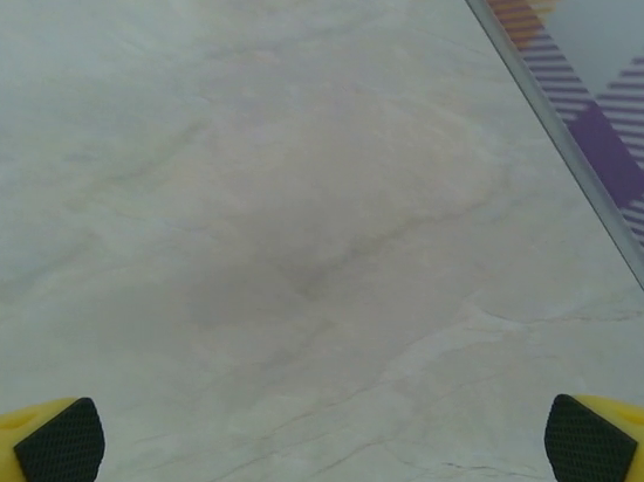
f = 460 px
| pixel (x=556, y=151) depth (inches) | 13.1 |
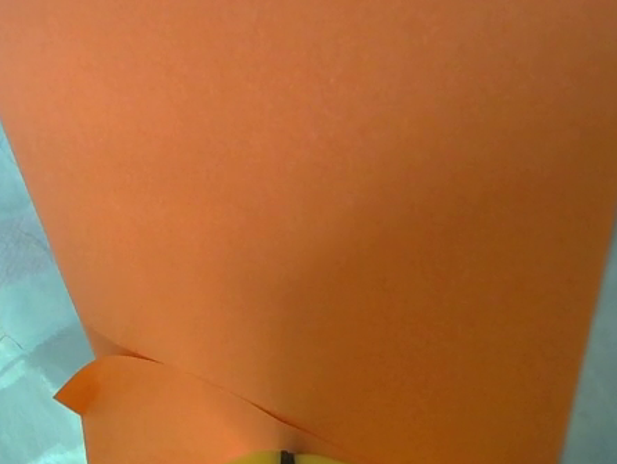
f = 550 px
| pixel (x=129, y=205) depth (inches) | 3.5 |
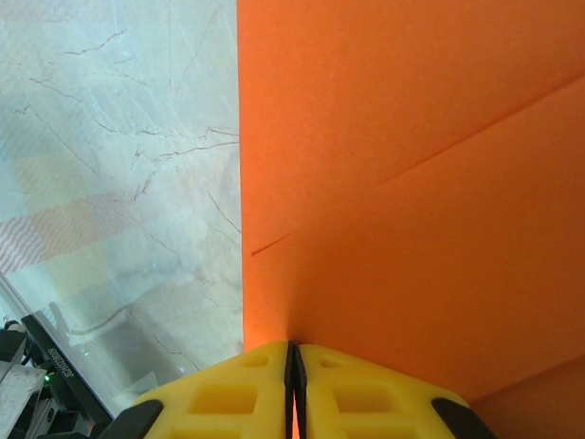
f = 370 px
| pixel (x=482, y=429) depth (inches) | 2.1 |
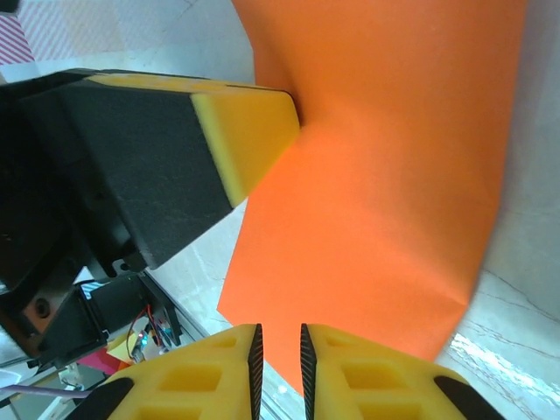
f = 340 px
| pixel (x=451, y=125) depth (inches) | 3.3 |
